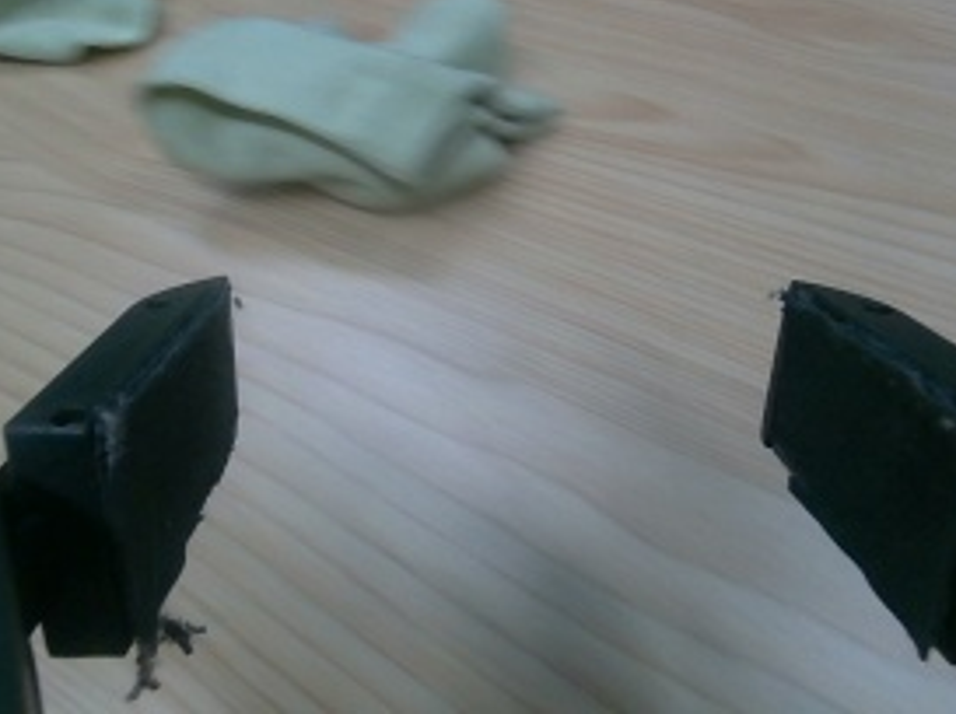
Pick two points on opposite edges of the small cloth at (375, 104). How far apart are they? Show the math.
Physical size ≈ 8.8 cm
Edges: (160, 138), (506, 85)
Apparent size = √((506 - 160)² + (138 - 85)²) = 350 px
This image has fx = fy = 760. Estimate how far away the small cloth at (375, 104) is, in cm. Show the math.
Distance from the camera = focal length · physical size / apparent size = 760 · 8.8 / 350 = 19.1 cm
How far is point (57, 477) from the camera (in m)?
0.065
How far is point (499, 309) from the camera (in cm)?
17.4
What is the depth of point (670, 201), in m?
0.189
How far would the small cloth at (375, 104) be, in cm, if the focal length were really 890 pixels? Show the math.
Distance from the camera = focal length · physical size / apparent size = 890 · 8.8 / 350 = 22.4 cm
